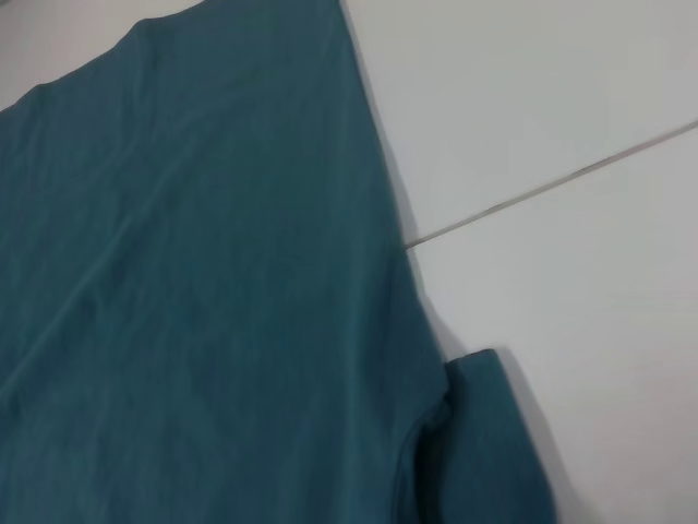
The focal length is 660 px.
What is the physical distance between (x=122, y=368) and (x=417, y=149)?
188 millimetres

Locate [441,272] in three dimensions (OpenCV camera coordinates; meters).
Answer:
(0.038, 0.004, 0.294)

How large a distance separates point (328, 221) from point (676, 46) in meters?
0.187

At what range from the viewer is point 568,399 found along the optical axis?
0.239 m

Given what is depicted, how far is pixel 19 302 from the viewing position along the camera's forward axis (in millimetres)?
405

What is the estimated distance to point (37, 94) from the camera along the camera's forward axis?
1.842 feet

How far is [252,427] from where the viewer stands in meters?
0.284

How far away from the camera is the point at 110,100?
1.654 ft

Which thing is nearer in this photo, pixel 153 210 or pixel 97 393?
pixel 97 393

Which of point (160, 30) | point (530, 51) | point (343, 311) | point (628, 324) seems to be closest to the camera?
point (628, 324)

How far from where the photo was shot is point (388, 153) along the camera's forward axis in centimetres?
35.4

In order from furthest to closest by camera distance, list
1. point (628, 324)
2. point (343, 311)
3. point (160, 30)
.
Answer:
point (160, 30) → point (343, 311) → point (628, 324)

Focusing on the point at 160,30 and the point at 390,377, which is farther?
the point at 160,30

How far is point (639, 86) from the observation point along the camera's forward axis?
312 millimetres

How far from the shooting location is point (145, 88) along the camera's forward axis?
1.618ft

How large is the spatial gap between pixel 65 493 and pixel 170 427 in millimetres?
57

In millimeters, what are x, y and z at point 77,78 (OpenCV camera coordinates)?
(-230, -153, 552)

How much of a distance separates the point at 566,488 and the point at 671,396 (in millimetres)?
47

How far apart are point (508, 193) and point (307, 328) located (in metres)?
0.112

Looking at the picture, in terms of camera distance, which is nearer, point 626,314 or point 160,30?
point 626,314

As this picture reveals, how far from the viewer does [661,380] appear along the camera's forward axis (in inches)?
9.05

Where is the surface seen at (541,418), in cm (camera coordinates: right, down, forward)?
(6.7, 5.6, 23.9)

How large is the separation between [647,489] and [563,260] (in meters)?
0.096
